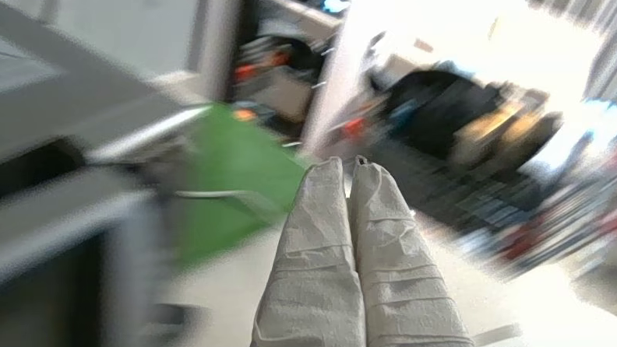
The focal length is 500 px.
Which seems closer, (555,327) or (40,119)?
(40,119)

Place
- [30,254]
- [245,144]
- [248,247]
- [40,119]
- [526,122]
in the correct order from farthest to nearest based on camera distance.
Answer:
[526,122], [245,144], [248,247], [40,119], [30,254]

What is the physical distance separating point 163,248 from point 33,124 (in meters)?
0.121

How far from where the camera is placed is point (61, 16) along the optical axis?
63.6 centimetres

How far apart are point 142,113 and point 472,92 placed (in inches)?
41.28

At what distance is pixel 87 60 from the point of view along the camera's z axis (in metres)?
0.405

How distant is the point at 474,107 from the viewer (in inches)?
48.48

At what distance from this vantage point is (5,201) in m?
0.260

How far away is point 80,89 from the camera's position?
36.4 centimetres

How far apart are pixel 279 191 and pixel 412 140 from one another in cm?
56.0

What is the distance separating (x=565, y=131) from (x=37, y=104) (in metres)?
1.166

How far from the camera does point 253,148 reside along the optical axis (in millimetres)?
891

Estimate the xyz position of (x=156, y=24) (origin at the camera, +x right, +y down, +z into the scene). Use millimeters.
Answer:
(-234, -229, 787)

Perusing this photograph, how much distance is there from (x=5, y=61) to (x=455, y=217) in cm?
109.8

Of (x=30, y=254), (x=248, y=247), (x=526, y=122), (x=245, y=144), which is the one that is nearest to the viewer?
(x=30, y=254)

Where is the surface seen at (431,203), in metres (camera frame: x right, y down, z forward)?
(0.313, 0.078, 1.293)

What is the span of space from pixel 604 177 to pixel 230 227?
872 millimetres

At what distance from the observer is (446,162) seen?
4.068ft

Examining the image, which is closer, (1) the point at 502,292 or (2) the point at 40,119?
(2) the point at 40,119

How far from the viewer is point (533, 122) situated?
121.2 cm

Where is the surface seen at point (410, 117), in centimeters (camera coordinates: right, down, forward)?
(25.1, -13.8, 126.1)

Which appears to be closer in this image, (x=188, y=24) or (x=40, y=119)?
(x=40, y=119)

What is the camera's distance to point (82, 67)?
0.393 meters
